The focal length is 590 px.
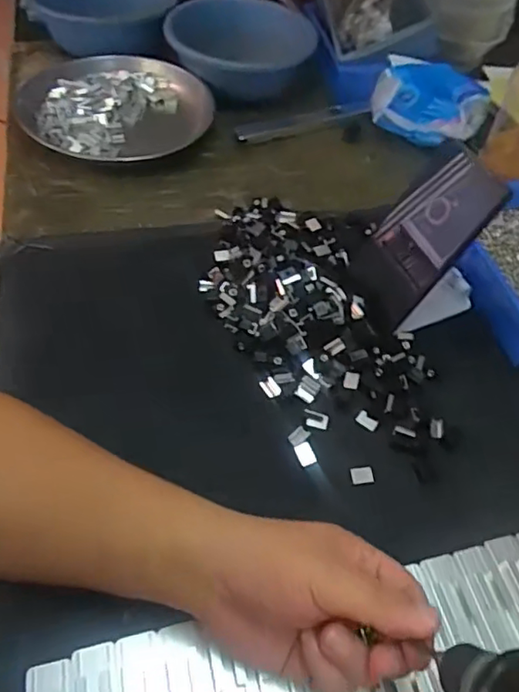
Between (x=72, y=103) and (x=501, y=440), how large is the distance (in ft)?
2.07

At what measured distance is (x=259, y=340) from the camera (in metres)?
0.51

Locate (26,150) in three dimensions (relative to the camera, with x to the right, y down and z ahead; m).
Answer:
(-0.275, -0.232, 0.705)

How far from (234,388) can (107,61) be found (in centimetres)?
53.4

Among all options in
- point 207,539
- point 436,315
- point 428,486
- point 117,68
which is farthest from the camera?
point 117,68

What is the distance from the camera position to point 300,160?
711mm

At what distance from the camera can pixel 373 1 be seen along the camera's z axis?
2.374 feet

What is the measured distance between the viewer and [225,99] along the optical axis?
0.78 meters

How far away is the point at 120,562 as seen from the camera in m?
0.35

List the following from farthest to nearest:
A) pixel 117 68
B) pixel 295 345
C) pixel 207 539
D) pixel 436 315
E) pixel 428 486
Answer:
1. pixel 117 68
2. pixel 436 315
3. pixel 295 345
4. pixel 428 486
5. pixel 207 539

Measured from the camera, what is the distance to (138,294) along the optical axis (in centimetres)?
56.1

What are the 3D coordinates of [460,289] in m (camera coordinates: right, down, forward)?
(0.197, -0.056, 0.569)

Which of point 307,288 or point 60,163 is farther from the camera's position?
point 60,163

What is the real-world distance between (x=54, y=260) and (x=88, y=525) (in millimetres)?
312

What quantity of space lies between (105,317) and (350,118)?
439mm

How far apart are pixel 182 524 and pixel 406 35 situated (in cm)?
67.7

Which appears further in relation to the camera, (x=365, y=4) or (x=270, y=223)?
(x=365, y=4)

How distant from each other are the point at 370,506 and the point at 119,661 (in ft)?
0.64

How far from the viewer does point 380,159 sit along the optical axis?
721 mm

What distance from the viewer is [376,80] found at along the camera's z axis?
0.76 m

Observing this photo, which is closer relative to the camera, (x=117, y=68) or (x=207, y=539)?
(x=207, y=539)

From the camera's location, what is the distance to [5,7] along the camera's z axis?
3.704ft

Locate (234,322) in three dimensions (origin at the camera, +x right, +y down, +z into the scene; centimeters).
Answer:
(-2.2, -2.1, 53.0)
